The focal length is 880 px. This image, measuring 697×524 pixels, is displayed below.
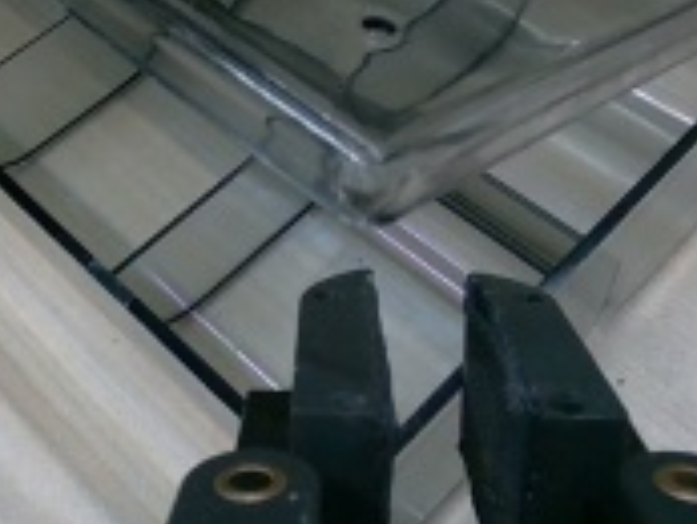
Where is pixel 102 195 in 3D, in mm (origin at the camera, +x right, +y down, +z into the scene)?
(-53, -14, 190)

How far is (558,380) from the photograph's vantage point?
79mm

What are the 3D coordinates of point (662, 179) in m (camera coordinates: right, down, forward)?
(0.042, -0.011, 0.117)

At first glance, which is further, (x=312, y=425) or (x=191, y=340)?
(x=191, y=340)

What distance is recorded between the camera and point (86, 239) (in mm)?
185

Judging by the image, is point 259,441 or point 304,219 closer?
point 259,441

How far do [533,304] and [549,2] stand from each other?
119 mm

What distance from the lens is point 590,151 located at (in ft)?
0.599

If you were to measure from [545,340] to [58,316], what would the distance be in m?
0.118

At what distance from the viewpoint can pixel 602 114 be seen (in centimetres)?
18.8

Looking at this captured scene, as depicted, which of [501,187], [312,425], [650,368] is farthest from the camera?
[501,187]

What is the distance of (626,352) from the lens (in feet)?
0.522

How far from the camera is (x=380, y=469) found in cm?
7.4

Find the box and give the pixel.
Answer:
[340, 211]

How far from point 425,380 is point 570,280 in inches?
2.43

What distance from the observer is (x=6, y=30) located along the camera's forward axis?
0.222 m

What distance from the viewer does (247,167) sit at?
0.190 m

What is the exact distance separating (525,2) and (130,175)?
0.313 feet
